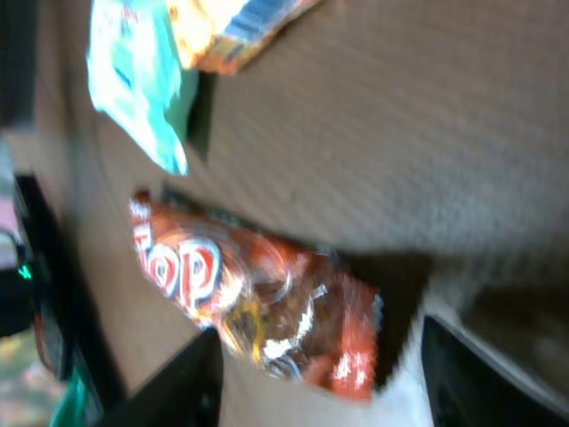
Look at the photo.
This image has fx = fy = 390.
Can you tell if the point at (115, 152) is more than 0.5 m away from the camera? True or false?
False
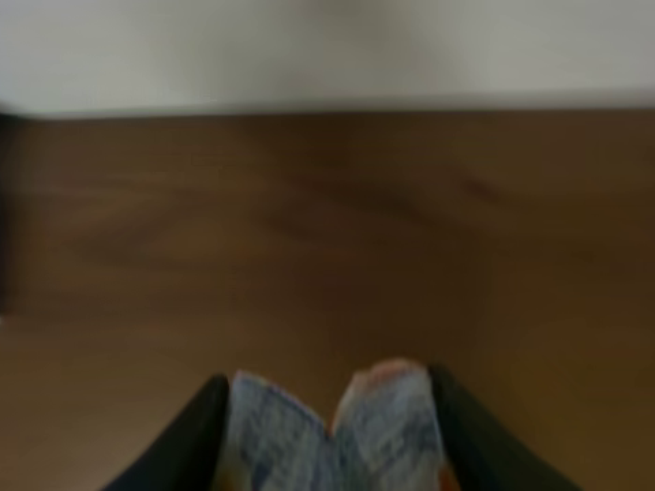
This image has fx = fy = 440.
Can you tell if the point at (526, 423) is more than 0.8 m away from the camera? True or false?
False
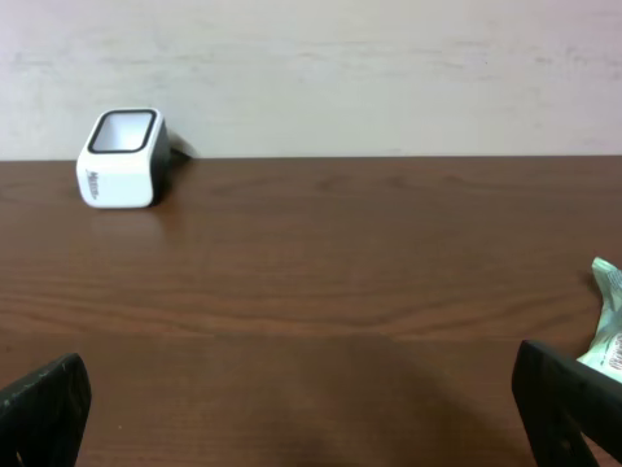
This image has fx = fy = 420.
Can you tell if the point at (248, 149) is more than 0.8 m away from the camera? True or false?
False
